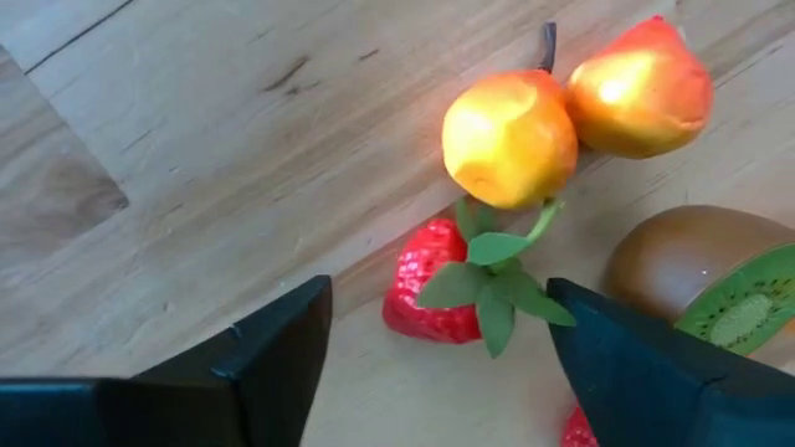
How far does the red strawberry at (429, 298) sit to either side of the jaws?
Left by 0.3 cm.
